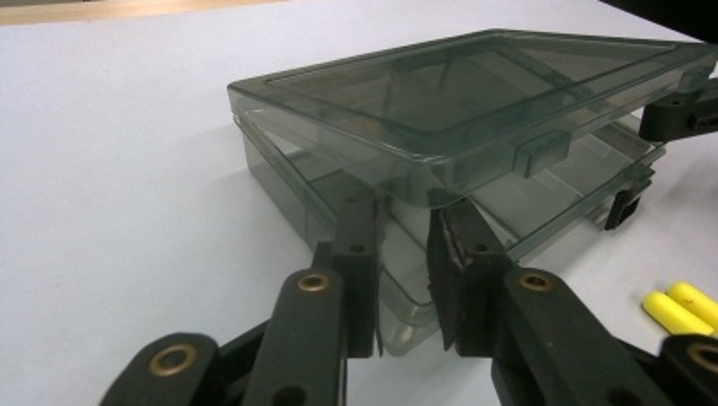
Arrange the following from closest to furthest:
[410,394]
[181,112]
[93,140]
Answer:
[410,394]
[93,140]
[181,112]

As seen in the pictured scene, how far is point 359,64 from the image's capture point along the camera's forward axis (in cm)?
21.9

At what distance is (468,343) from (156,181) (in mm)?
175

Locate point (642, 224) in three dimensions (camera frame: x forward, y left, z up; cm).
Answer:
(21.7, -16.3, -1.2)

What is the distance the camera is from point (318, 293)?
6.8cm

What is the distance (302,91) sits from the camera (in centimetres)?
18.4

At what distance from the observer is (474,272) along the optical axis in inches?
2.95

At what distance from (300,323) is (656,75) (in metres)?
0.20

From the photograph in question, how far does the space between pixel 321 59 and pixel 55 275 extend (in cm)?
22.8

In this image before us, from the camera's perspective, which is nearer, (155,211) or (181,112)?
(155,211)

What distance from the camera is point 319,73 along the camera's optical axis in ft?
0.67

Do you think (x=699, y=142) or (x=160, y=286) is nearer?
(x=160, y=286)

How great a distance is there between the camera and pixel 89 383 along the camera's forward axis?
5.10 inches

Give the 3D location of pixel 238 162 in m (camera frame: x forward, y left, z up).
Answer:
(0.212, 0.066, 0.022)

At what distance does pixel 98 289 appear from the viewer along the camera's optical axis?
0.15 metres

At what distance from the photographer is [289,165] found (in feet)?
0.53

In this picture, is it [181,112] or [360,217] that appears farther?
[181,112]

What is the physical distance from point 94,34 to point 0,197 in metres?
0.17

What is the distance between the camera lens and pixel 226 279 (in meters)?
0.16

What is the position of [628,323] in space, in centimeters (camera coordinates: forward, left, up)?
(16.9, -12.1, -5.4)

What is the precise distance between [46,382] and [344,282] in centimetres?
12.4

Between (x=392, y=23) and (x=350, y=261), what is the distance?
13.99 inches

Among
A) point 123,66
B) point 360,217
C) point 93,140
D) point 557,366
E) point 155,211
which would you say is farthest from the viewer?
point 123,66
